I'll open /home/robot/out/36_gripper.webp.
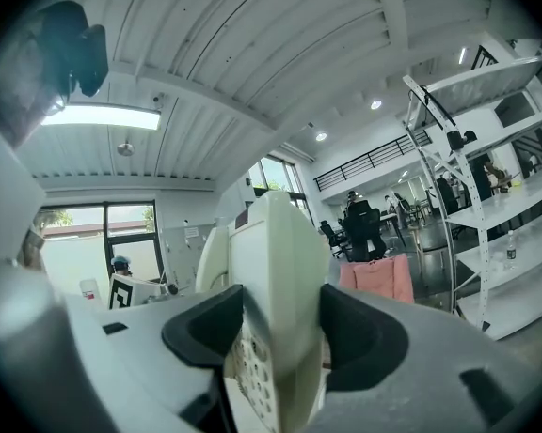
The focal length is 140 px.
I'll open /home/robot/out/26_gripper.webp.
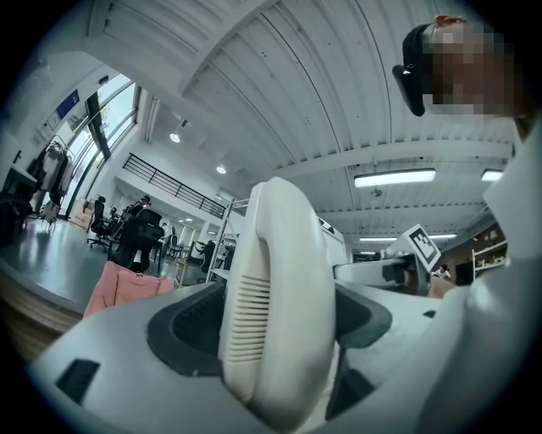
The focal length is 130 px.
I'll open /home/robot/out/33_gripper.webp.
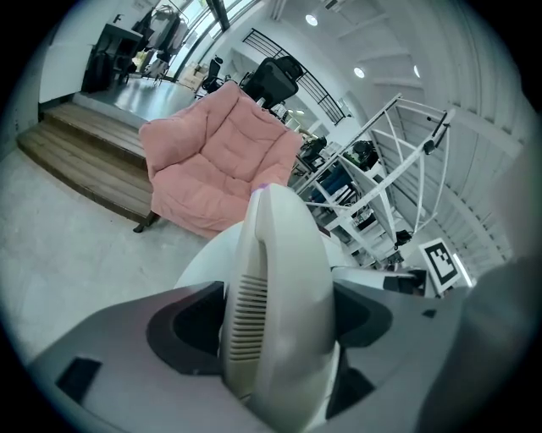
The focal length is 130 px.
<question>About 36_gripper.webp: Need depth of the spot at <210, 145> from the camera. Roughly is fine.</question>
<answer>1.9 m.</answer>
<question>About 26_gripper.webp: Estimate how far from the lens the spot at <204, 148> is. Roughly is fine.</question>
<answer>5.2 m.</answer>
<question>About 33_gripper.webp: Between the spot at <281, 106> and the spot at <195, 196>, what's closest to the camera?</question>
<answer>The spot at <195, 196>.</answer>
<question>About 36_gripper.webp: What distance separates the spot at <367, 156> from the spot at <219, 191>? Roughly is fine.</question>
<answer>6.4 m.</answer>
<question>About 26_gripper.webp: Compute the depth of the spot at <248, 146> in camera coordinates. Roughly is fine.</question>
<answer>1.8 m.</answer>
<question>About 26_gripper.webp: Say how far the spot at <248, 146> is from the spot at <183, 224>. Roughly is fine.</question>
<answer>5.9 m.</answer>
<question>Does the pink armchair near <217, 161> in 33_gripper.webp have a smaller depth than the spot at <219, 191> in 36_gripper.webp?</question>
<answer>Yes.</answer>
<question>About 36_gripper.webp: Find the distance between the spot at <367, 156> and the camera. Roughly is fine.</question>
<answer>5.3 m.</answer>
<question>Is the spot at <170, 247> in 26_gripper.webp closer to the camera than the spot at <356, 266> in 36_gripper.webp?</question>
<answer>No.</answer>
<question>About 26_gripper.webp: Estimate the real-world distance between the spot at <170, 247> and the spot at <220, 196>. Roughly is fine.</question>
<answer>4.0 m.</answer>
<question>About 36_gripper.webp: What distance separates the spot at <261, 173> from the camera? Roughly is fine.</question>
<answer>4.9 m.</answer>
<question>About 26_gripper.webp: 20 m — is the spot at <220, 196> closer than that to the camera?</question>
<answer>Yes.</answer>
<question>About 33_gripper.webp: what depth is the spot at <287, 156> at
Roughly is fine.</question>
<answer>0.7 m.</answer>
